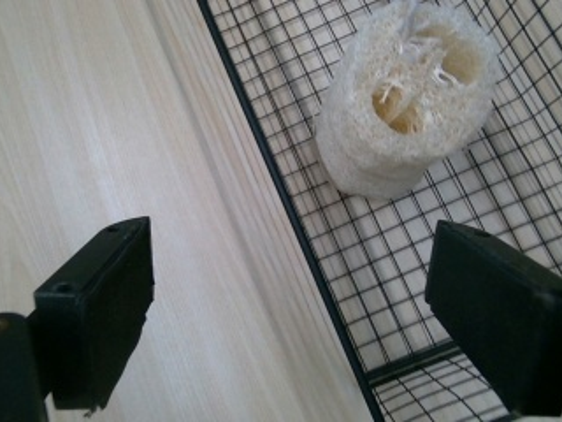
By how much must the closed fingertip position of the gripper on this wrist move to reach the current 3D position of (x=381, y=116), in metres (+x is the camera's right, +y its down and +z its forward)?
(0.039, -0.044, 0.041)

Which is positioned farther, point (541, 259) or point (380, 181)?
point (541, 259)

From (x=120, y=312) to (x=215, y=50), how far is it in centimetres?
20.9

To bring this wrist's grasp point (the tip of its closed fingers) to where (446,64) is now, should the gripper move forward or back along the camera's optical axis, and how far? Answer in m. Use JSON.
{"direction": "forward", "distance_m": 0.040}

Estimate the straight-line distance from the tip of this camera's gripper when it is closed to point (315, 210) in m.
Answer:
0.113

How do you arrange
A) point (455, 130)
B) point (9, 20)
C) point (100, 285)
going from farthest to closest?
point (9, 20)
point (455, 130)
point (100, 285)

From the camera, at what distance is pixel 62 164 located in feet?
0.780

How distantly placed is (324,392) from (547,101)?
0.674ft

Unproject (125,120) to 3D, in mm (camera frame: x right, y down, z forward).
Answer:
(-101, -59, 240)

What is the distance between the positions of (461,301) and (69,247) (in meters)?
0.223

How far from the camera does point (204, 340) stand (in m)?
0.217

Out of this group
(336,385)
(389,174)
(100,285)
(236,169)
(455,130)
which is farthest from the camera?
(236,169)

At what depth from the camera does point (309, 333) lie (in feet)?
0.705

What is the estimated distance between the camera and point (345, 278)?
218mm

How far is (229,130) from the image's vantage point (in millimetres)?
235

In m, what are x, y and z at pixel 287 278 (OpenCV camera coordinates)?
(0.003, 0.039, 0.220)

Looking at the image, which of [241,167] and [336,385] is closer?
[336,385]

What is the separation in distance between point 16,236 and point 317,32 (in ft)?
0.759

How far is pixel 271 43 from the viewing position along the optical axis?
0.242 meters

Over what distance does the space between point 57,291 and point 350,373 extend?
0.183 metres

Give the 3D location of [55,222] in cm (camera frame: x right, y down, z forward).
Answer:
(-14.4, 0.7, 23.2)

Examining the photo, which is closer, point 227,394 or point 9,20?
point 227,394

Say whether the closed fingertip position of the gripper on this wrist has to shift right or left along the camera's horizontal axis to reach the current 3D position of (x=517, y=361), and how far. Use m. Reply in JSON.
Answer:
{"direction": "right", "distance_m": 0.043}

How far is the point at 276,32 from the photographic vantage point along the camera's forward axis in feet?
0.796

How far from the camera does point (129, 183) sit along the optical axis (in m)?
0.233

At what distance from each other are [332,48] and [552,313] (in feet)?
0.688

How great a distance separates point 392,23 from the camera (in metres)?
0.146
